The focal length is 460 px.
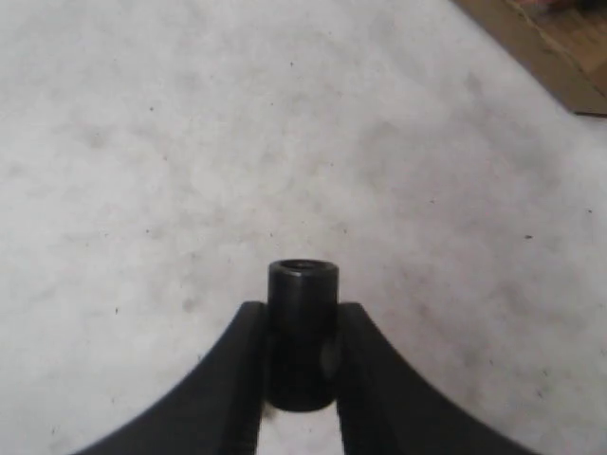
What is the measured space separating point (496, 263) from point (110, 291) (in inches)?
6.48

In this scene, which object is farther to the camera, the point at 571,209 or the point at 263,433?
the point at 263,433

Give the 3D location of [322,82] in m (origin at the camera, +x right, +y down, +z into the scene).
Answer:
(0.007, -0.049, 0.182)

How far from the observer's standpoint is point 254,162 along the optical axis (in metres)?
0.19

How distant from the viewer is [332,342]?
11.2 cm

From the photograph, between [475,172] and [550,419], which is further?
[550,419]

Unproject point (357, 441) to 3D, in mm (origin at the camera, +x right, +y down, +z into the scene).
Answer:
(10, 44, 88)

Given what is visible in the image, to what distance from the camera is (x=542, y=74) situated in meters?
0.16

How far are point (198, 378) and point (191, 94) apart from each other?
0.426 ft

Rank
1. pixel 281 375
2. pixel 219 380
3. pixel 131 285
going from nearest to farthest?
pixel 219 380 < pixel 281 375 < pixel 131 285

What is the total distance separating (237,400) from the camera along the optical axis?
74 millimetres

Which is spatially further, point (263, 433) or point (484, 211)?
point (263, 433)

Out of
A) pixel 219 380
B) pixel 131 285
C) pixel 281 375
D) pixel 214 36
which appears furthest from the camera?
pixel 131 285

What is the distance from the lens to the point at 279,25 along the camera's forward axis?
17.8cm

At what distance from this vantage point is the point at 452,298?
0.20 meters

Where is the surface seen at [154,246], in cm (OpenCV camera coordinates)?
(-6.3, 1.7, 19.7)

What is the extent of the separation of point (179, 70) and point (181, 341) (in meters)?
0.12

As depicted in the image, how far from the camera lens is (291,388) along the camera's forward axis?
0.11 meters

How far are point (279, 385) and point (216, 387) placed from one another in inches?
1.43

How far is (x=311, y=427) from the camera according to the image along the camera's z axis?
21.4 centimetres

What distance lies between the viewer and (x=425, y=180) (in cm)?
18.9

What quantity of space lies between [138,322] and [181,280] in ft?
0.09

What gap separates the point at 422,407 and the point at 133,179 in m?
0.15
